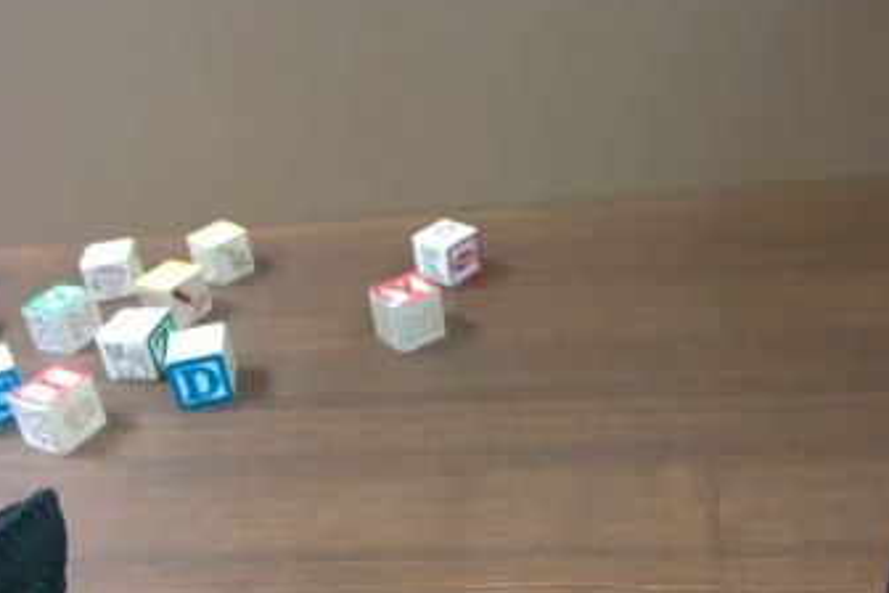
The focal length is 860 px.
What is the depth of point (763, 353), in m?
0.431
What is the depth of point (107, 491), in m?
0.392
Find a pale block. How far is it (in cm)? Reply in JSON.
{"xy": [54, 403], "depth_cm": 41.4}
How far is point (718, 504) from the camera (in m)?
0.343
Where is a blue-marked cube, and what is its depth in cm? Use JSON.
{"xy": [202, 353], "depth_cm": 43.7}
